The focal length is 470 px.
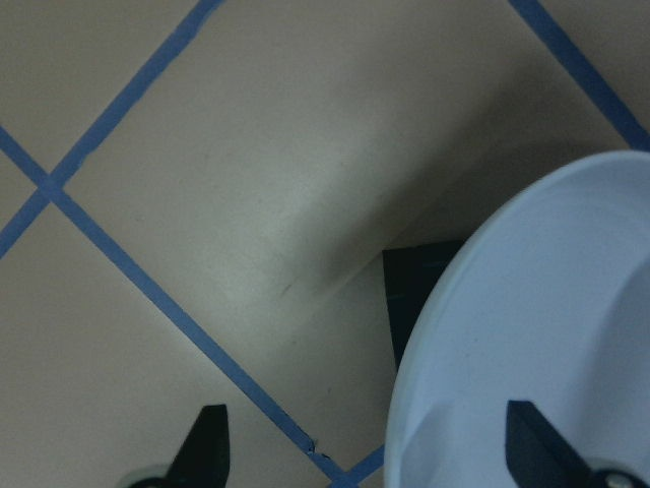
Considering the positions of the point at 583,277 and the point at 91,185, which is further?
the point at 91,185

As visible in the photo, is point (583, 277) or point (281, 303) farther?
point (281, 303)

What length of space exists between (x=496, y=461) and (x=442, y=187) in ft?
0.442

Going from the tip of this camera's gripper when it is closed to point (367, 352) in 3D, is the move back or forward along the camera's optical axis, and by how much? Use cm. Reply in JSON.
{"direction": "forward", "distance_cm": 9.6}

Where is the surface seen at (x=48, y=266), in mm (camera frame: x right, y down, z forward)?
(-156, 12, 262)

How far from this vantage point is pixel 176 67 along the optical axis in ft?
0.772

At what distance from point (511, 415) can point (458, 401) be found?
0.253 feet

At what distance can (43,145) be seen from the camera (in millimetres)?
249

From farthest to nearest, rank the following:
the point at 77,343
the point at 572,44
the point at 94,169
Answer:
the point at 77,343, the point at 94,169, the point at 572,44

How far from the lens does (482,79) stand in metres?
0.224

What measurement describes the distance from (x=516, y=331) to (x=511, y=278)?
28 millimetres

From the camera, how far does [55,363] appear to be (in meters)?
0.274

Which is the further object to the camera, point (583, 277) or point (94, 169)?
point (94, 169)

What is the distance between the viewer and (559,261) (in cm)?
21.5

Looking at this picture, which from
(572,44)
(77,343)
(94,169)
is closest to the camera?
(572,44)

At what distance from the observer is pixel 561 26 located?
21.7cm

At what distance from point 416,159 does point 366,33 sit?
2.54 inches

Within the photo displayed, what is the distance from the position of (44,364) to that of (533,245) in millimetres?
274

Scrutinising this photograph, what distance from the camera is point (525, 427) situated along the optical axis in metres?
0.131

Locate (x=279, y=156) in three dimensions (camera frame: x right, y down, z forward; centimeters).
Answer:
(-2.4, -4.6, 23.9)

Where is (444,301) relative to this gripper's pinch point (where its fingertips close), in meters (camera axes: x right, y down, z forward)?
(0.029, -0.038, 0.006)

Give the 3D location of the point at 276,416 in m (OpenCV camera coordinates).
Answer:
(-0.029, 0.097, 0.268)

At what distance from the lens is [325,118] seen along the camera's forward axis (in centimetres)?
23.4

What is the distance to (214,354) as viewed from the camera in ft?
0.865

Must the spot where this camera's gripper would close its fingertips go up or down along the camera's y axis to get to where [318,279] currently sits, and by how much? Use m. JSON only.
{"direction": "up", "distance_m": 0.040}

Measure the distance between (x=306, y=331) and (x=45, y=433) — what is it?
0.573 feet

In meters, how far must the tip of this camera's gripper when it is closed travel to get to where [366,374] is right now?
0.100
